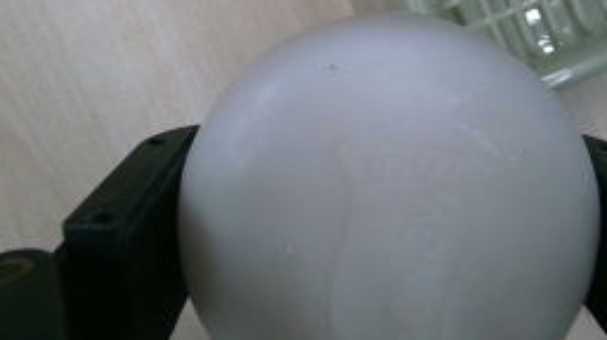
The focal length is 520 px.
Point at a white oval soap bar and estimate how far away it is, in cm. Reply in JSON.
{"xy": [388, 213], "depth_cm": 6.6}
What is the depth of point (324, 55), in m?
0.07
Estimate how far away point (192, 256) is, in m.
0.08
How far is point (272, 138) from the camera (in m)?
0.07
